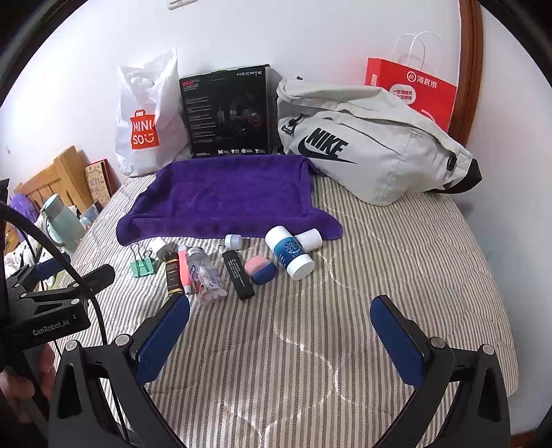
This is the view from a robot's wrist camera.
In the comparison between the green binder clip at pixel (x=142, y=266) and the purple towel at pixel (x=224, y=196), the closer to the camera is the green binder clip.
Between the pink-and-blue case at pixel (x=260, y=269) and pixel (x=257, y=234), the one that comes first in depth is the pink-and-blue case at pixel (x=260, y=269).
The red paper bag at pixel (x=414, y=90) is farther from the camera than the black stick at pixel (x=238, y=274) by 5.5cm.
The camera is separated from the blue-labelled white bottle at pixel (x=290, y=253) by 26.9cm.
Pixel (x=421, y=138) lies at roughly 25.6cm from the camera.
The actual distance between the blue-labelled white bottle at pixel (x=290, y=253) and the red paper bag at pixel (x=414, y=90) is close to 46.6cm.
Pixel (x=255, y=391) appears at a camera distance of 18.1cm.
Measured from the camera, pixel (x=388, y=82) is 32.5cm away.
